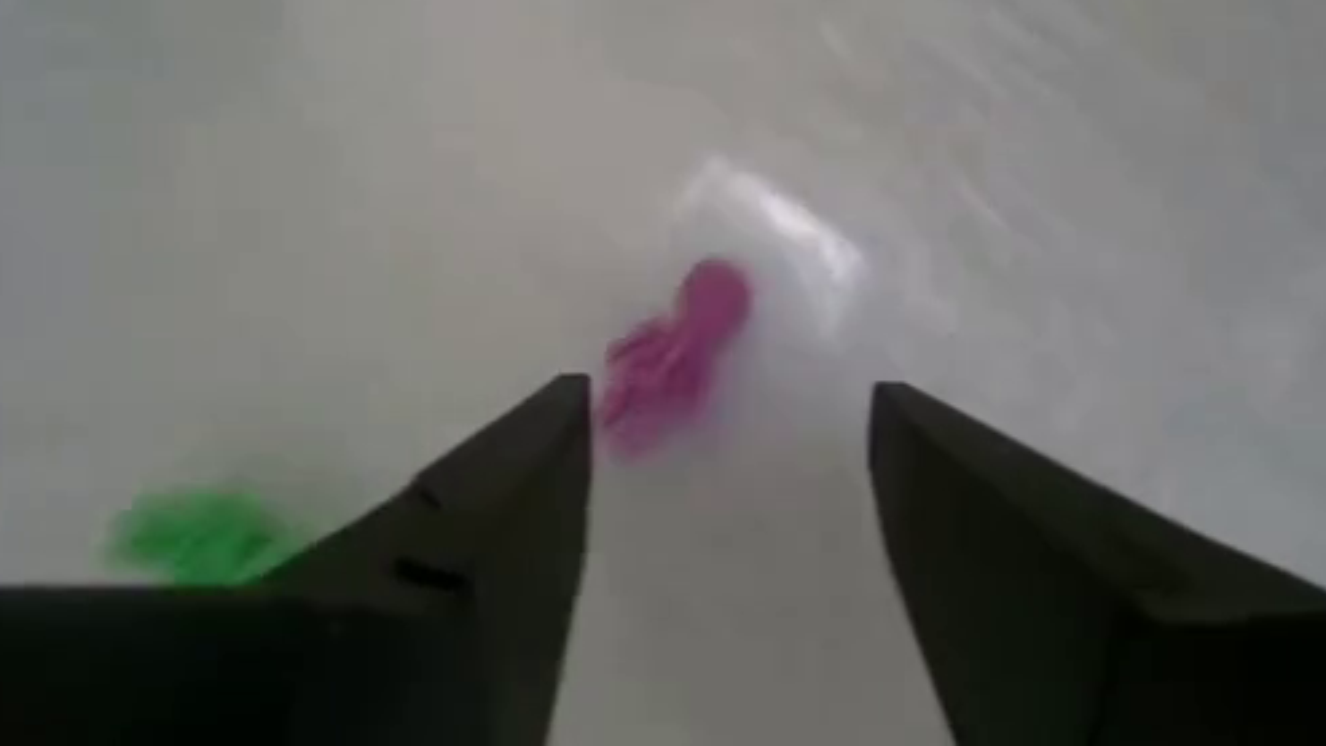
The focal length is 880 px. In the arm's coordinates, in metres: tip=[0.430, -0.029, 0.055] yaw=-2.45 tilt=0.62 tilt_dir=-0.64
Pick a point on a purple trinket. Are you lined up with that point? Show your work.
Purple trinket: pixel (675, 360)
Spot straight below the gripper: (755, 434)
Gap right in the image ~ -0.014 m
Gap up in the image ~ 0.013 m
Image right, in the arm's axes = (cos(yaw), sin(yaw)) = (cos(-2.45), sin(-2.45)) = (-0.770, -0.638)
Image up, in the arm's axes = (-sin(yaw), cos(yaw)) = (0.638, -0.770)
Move = gap right * image right + gap up * image up = -0.014 * (-0.770, -0.638) + 0.013 * (0.638, -0.770) = (0.019, -0.001) m
Target = tip + move = (0.430, -0.029) + (0.019, -0.001) = (0.449, -0.030) m
Length of the move = sqrt(0.019**2 + (-0.001)**2) = 0.019 m
Lined up (within 0.02 m)? 0.019 < 0.02, so yes
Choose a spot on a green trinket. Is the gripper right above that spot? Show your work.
Green trinket: pixel (194, 532)
Spot straight below the gripper: (755, 434)
Gap right in the image ~ -0.093 m
Gap up in the image ~ -0.017 m
Image right, in the arm's axes = (cos(yaw), sin(yaw)) = (cos(-2.45), sin(-2.45)) = (-0.770, -0.638)
Image up, in the arm's axes = (-sin(yaw), cos(yaw)) = (0.638, -0.770)
Move = gap right * image right + gap up * image up = -0.093 * (-0.770, -0.638) + (-0.017) * (0.638, -0.770) = (0.061, 0.072) m
Target = tip + move = (0.430, -0.029) + (0.061, 0.072) = (0.491, 0.043) m
Length of the move = sqrt(0.061**2 + 0.072**2) = 0.094 m
Lined up (within 0.02 m)? 0.094 >= 0.02, so no
